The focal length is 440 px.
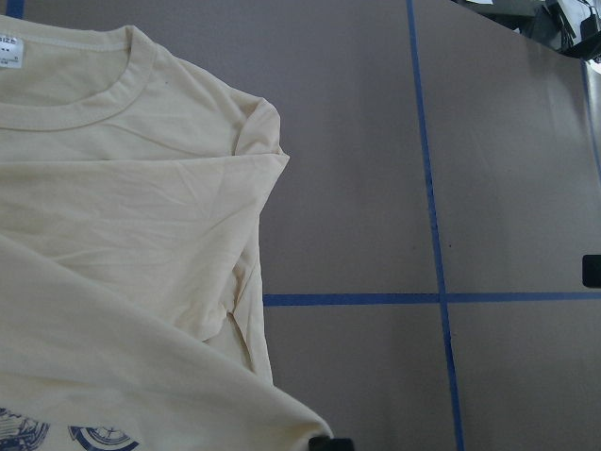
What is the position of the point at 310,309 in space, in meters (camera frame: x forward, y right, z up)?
(0.376, 0.009, -0.072)

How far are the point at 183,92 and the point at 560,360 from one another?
53.3cm

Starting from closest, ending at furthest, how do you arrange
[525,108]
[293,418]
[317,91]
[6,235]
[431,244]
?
[293,418], [6,235], [317,91], [431,244], [525,108]

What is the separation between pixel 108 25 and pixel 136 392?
0.276 meters

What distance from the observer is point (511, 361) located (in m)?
0.493

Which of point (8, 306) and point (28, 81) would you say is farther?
point (28, 81)

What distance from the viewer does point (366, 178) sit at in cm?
44.4

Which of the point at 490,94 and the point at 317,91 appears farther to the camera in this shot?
the point at 490,94

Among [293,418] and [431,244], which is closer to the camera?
[293,418]

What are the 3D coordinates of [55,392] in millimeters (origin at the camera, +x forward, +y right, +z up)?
(254, -143, -98)

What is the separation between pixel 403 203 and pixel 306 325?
17.6 cm

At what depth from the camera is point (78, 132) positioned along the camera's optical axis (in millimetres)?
313

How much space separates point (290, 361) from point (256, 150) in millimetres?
174

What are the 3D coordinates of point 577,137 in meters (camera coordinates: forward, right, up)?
(0.696, 0.441, 0.140)

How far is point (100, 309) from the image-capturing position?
0.219m

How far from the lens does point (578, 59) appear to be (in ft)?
2.505

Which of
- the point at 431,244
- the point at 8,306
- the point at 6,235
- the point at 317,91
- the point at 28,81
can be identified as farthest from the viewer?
the point at 431,244

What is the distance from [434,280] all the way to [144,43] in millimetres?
350

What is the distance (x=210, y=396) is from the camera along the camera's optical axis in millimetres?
209

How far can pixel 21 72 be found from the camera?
11.90 inches

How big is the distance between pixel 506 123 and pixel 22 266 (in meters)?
0.587

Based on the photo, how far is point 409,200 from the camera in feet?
1.535

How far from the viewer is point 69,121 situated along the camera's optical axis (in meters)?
0.311
